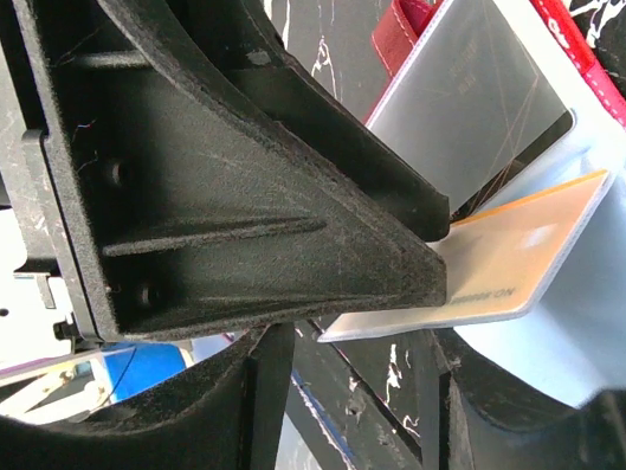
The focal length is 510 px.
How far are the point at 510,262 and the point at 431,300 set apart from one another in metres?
0.022

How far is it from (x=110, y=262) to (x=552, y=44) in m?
0.123

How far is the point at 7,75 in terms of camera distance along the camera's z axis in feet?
0.376

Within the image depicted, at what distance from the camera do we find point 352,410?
1.048ft

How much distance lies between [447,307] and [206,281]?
0.061m

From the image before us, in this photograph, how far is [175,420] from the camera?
0.069m

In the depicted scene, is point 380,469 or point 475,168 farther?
point 380,469

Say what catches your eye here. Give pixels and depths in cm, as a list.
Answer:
- orange credit card [537,248]: 11.1 cm
- dark red card holder [399,34]: 18.5 cm

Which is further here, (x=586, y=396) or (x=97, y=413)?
(x=586, y=396)

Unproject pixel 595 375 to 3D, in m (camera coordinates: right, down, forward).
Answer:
(0.083, 0.041, 0.139)

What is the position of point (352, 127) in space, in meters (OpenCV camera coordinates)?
(0.013, -0.034, 0.163)

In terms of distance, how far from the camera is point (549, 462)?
0.043m

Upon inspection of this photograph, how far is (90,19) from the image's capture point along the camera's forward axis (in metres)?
0.113

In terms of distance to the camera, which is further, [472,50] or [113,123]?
[472,50]

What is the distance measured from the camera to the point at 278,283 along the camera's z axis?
0.130m

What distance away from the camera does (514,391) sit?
0.256ft

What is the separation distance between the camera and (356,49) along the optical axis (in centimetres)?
23.5

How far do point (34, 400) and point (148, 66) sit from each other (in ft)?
4.866
